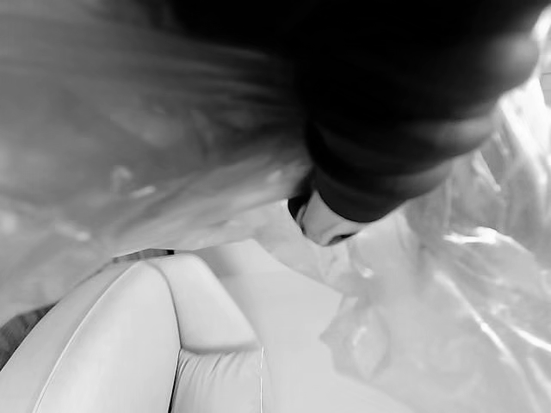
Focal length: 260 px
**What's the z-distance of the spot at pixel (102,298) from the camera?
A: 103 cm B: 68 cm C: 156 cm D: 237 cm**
B

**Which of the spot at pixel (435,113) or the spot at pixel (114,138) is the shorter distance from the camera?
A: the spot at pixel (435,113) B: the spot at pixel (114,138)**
A

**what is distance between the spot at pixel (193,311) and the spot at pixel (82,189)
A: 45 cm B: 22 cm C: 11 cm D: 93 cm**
D

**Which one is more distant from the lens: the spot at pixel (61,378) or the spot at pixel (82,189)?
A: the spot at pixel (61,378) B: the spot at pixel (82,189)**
A

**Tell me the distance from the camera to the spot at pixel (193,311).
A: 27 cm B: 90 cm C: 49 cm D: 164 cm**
B

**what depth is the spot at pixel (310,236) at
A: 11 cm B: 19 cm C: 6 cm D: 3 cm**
A

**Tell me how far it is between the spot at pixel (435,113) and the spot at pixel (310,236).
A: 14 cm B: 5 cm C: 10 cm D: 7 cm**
D

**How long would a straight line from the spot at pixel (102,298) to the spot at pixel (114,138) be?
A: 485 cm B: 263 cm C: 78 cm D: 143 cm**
C

